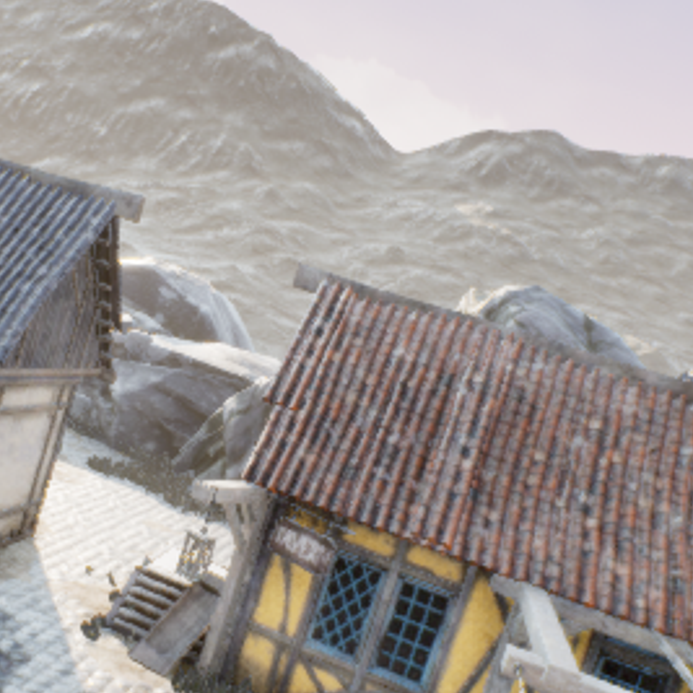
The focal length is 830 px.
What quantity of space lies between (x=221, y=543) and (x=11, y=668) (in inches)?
323

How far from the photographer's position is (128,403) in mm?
23242

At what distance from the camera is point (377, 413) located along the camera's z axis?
11.4 metres

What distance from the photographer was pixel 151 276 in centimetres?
3478

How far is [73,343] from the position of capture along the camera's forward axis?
13507mm

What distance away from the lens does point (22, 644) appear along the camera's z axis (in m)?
10.1

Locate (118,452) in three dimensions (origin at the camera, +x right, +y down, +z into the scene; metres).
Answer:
(-6.49, 3.02, 22.56)

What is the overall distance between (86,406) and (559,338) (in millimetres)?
13355

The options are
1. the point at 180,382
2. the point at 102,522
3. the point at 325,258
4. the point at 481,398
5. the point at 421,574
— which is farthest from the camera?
the point at 325,258

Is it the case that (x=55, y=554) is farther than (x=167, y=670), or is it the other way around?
(x=55, y=554)

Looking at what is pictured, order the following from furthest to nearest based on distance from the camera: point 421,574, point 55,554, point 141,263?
point 141,263
point 55,554
point 421,574

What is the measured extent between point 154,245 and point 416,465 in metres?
61.2

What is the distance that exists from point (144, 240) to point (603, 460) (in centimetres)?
6245

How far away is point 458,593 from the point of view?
34.5 feet

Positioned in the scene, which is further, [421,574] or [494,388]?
[494,388]

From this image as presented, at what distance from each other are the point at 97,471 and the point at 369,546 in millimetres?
11191

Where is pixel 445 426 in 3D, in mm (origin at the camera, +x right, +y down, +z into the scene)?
(1232, 1099, 11458)

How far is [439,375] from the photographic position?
12.0 meters

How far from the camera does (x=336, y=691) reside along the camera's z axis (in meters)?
10.7

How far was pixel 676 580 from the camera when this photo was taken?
10.3 meters

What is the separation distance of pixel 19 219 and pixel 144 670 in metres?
6.83

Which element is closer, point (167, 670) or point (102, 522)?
point (167, 670)

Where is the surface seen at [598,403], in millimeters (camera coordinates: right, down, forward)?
(3316, 809, 12060)
